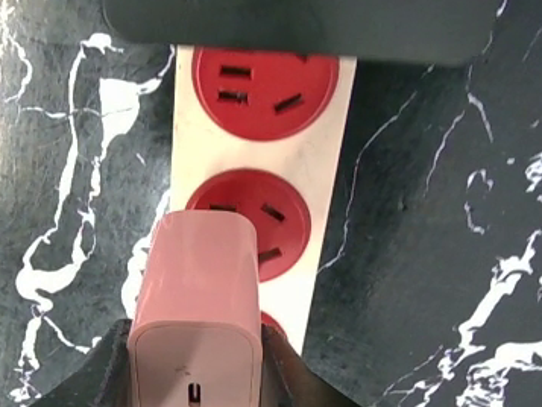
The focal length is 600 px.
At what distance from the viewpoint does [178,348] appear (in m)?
0.114

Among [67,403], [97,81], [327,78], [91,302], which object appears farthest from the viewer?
[91,302]

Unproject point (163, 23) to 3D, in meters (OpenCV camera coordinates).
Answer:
(-0.016, -0.027, 0.090)

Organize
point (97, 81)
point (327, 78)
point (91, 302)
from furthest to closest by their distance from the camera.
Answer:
point (91, 302) > point (97, 81) > point (327, 78)

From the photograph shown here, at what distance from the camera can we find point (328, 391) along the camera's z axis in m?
0.096

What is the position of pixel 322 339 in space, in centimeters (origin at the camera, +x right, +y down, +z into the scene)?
(1.9, 5.2, 22.6)

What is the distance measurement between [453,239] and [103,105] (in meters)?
0.124

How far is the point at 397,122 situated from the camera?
0.192 m

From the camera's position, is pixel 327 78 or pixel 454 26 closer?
pixel 454 26

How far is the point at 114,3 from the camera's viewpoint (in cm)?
8.9

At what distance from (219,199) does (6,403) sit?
5.83 inches

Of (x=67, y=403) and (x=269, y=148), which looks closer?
(x=67, y=403)

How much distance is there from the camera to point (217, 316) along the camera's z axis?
0.374 ft

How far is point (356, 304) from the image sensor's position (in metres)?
0.219

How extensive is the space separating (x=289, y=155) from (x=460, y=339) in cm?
11.1

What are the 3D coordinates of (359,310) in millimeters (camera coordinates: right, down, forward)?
(32, 40, 221)

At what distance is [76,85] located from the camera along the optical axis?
0.184 m

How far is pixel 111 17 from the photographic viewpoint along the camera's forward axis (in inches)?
3.54

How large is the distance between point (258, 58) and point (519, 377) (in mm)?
165

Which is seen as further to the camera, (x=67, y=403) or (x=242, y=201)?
(x=242, y=201)

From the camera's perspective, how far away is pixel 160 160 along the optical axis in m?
0.195

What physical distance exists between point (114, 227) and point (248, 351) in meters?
0.105

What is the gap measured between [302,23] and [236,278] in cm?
5.6
